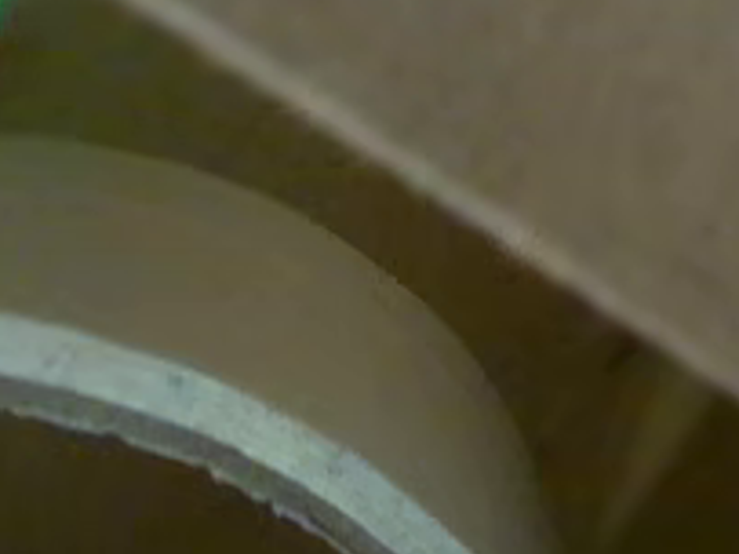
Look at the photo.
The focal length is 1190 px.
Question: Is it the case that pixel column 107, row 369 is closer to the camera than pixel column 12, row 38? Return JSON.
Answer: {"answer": true}

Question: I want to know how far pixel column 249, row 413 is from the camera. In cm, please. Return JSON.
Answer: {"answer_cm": 7.9}

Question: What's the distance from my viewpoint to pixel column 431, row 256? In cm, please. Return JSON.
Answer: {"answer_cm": 15.3}

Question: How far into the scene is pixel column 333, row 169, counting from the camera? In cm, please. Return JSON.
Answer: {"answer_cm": 14.9}

